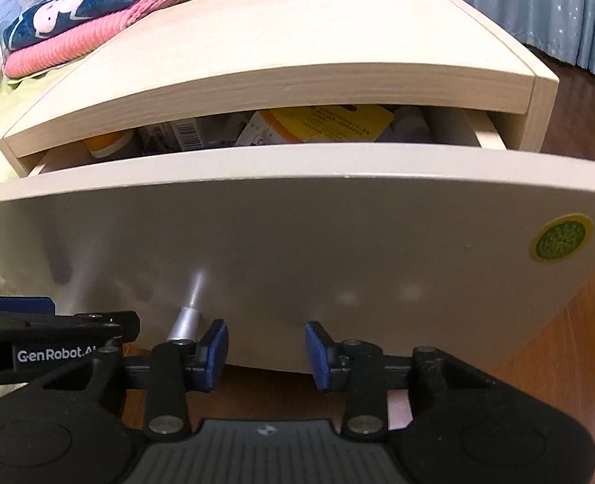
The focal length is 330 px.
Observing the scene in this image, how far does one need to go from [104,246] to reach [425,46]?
0.591 ft

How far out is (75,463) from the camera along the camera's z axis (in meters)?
0.037

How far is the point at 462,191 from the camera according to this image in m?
0.082

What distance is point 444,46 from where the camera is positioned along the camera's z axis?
144 mm

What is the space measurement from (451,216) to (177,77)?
156 millimetres

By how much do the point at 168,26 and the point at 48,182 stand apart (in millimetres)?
256

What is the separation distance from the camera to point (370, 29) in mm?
170

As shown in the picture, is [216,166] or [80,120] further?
[80,120]

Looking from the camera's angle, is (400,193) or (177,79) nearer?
(400,193)

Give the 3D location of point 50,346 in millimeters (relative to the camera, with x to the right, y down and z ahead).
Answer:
(-110, 48, 117)

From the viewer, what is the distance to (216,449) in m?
0.049

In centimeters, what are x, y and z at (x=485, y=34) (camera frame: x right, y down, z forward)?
(11.8, -12.5, 15.5)

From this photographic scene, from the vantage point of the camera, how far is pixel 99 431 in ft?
0.150

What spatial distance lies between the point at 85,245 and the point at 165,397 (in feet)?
0.292

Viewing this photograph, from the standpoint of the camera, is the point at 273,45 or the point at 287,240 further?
the point at 273,45

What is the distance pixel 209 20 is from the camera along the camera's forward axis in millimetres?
247

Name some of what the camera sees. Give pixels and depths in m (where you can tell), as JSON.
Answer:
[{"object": "silver knob", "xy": [185, 322]}, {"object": "yellow packet", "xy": [329, 129]}, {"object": "nightstand", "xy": [274, 44], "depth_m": 0.170}]

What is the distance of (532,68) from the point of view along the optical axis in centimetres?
12.2
